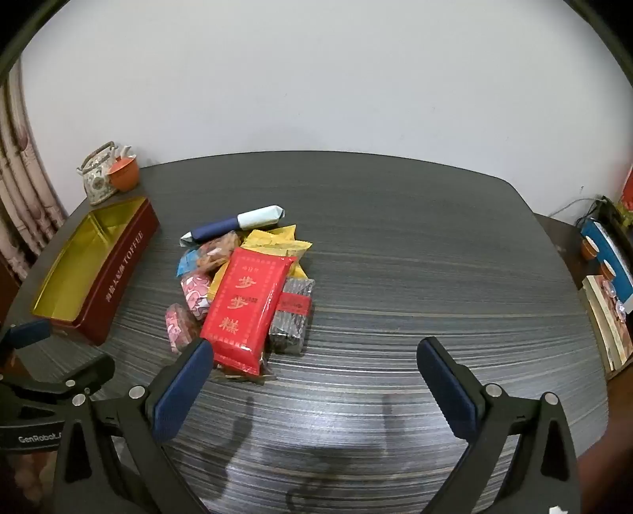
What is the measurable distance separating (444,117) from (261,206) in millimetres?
410

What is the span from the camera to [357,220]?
329mm

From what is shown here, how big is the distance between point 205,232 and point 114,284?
0.14 metres

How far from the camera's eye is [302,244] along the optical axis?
0.855 feet

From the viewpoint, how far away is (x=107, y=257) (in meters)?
0.22

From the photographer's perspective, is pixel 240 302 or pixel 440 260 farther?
pixel 440 260

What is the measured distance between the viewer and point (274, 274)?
8.12 inches

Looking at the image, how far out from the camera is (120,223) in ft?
1.14

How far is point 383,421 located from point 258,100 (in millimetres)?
558

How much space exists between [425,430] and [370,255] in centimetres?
19.9

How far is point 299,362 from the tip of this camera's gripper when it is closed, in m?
0.09

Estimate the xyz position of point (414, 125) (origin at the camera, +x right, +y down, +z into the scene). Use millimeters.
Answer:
(205, -294, 412)

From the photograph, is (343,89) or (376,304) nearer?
(376,304)

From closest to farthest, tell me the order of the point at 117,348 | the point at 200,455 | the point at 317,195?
the point at 200,455
the point at 117,348
the point at 317,195

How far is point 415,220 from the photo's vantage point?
0.33m

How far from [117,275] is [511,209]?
678 mm

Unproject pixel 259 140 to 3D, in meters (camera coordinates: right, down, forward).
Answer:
(-0.122, -0.285, 0.485)

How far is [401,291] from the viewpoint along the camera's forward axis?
0.818 ft

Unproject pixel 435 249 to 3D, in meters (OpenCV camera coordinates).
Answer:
(0.157, -0.024, 0.291)

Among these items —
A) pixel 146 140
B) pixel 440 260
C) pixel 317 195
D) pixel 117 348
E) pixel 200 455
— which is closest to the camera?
pixel 200 455

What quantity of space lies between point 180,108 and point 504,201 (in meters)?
0.75

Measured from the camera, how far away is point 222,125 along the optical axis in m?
0.46

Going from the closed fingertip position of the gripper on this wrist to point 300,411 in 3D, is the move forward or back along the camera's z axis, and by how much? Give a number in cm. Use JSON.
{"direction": "forward", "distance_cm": 4.4}

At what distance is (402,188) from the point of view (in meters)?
0.39

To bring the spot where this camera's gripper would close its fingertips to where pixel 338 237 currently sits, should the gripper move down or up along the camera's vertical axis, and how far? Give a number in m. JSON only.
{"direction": "up", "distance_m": 0.075}

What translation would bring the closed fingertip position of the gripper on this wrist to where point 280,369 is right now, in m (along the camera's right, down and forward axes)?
(-0.030, 0.050, 0.069)

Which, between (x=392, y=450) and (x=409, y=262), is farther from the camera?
(x=409, y=262)
